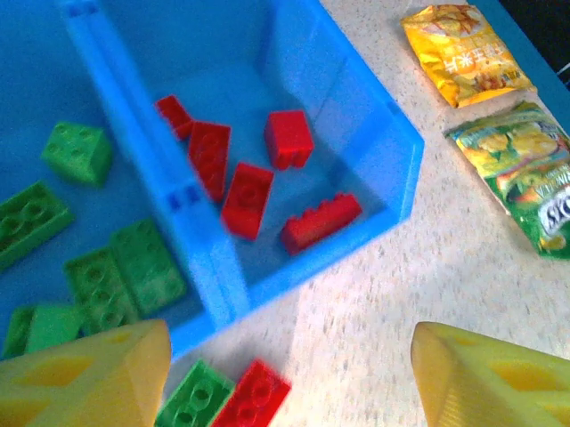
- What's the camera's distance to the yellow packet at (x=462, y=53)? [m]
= 0.400
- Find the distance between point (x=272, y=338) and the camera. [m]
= 0.267
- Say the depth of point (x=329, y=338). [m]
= 0.277
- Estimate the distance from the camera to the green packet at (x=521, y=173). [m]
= 0.343
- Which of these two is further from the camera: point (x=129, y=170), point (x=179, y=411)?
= point (x=129, y=170)
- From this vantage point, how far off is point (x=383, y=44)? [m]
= 0.411
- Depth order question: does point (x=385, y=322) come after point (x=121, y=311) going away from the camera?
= yes
